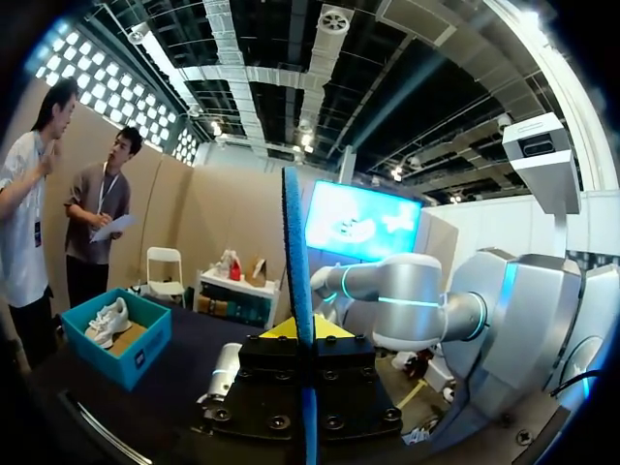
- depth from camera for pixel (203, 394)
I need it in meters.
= 0.424
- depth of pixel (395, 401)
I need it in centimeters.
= 131.2
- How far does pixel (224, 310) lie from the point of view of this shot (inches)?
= 67.7
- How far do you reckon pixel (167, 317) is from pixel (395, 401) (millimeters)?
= 1954
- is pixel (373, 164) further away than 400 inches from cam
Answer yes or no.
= No
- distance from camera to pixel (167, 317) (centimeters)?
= 58.9
